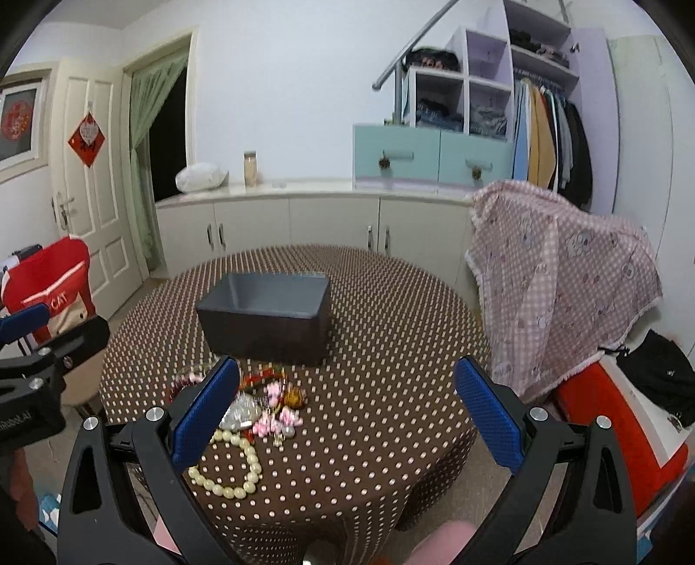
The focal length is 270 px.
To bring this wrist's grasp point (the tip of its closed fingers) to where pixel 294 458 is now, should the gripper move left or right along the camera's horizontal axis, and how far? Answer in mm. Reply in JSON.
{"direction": "left", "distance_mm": 44}

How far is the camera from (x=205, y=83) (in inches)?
46.68

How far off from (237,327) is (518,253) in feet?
2.899

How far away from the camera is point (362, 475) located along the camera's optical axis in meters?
0.170

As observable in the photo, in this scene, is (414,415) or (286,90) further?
(286,90)

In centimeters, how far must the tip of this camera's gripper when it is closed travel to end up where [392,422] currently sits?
13.2

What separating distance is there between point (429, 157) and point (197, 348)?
1098 mm

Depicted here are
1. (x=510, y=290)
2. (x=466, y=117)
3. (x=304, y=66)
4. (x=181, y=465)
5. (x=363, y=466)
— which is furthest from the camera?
(x=304, y=66)

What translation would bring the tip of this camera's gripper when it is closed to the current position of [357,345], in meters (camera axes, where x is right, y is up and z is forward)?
(0.011, -0.039, 0.187)

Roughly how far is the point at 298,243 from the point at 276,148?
2.241ft

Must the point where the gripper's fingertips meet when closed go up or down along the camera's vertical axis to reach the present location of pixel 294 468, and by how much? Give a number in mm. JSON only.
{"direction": "down", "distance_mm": 111}

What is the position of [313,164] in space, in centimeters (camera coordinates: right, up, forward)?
(-19.4, 67.3, 141.6)

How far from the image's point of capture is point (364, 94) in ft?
3.963

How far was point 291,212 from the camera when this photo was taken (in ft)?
3.551

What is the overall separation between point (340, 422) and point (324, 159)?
1.441 metres

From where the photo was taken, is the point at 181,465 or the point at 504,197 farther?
the point at 504,197

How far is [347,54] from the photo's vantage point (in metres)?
1.096

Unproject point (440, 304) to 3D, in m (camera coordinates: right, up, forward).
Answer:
(0.143, -0.032, 0.395)

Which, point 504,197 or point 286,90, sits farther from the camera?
point 286,90

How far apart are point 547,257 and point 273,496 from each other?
80.4cm

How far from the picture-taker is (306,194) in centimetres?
104.6

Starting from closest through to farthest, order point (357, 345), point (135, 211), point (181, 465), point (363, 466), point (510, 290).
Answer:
1. point (181, 465)
2. point (363, 466)
3. point (357, 345)
4. point (510, 290)
5. point (135, 211)

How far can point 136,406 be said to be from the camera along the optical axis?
7.72 inches

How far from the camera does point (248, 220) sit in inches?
43.71

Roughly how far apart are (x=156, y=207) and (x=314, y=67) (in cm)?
115.5

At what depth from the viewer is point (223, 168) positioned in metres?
1.448

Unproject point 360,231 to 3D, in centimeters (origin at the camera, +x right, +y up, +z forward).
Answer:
(5.5, 21.1, 109.7)
